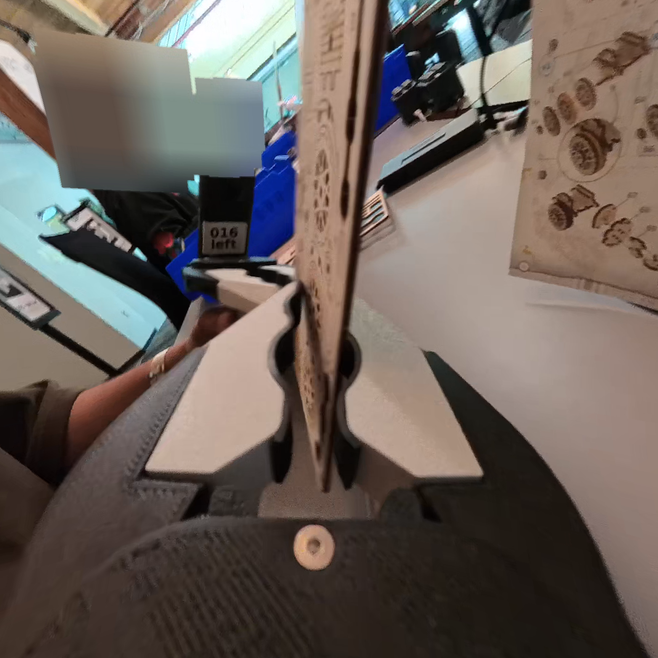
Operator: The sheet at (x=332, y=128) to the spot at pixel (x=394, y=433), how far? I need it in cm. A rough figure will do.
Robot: Approximately 7 cm.
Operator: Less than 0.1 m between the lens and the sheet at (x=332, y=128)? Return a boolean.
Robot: true
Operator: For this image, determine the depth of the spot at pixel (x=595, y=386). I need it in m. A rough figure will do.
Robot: Estimated at 0.14 m.
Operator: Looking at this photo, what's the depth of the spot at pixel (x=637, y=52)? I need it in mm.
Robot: Looks like 116 mm.
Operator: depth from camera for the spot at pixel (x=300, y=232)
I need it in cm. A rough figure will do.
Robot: The depth is 14 cm.
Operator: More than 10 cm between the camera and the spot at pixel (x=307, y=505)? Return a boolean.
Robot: true
